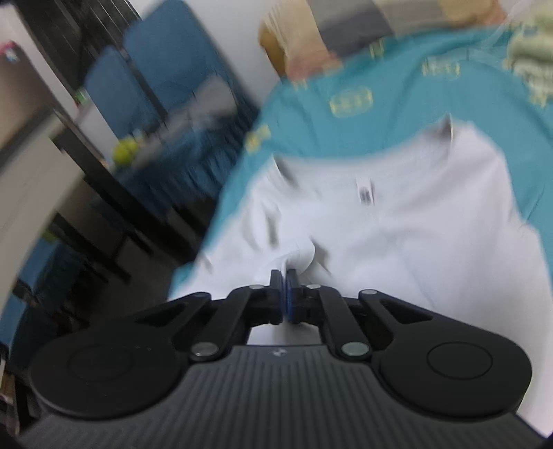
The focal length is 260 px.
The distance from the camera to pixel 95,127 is 123.0 centimeters.
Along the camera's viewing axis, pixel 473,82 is 26.6 centimeters out.
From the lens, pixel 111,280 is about 127.4 centimeters away.
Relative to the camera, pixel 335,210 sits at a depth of 22.3 centimeters.
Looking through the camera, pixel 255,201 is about 27.6 centimeters away.
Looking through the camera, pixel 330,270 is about 17.3 centimeters away.
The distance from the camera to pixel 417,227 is 16.0 centimeters.
